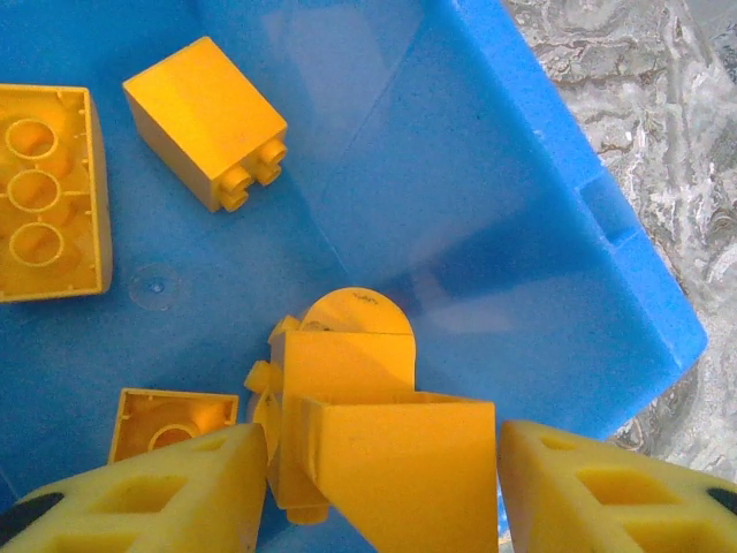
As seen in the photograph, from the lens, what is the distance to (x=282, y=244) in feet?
0.56

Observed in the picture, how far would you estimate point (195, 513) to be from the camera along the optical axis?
0.200ft

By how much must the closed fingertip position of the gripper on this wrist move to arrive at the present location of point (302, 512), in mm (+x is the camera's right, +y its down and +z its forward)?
(-18, 18, 9)

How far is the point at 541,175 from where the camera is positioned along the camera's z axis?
8.1 centimetres

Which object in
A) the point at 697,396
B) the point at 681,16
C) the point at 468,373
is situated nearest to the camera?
the point at 468,373

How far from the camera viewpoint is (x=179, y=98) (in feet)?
0.45

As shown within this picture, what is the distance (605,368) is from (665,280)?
20mm

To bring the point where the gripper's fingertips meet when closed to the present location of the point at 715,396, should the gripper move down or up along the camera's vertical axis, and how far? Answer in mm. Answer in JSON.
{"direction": "down", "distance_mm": 28}

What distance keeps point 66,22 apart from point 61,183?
0.235ft

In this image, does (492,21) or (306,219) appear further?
(306,219)

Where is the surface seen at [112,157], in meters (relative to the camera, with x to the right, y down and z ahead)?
(-0.093, -0.042, 0.159)

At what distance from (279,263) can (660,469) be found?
134 millimetres

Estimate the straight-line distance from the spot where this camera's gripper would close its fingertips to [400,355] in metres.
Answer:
0.02

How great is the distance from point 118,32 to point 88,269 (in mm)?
96

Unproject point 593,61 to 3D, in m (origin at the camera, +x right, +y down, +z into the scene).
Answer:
(0.124, -0.122, 0.253)

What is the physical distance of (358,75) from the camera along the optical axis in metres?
0.11

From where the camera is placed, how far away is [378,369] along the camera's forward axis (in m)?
0.11

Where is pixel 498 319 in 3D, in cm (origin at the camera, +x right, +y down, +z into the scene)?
(3.0, 1.0, 11.0)

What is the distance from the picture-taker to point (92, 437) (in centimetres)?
14.1

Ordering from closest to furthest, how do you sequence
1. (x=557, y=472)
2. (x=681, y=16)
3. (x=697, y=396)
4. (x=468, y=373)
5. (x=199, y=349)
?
(x=557, y=472) → (x=468, y=373) → (x=199, y=349) → (x=697, y=396) → (x=681, y=16)

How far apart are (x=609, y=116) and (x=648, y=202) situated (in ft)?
0.17

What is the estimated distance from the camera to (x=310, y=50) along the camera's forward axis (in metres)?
0.12

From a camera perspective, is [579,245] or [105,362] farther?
[105,362]

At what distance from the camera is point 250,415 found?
13.6 centimetres

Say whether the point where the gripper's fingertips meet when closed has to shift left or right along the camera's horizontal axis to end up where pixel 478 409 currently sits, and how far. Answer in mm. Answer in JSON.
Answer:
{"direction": "right", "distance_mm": 17}

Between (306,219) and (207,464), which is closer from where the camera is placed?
(207,464)
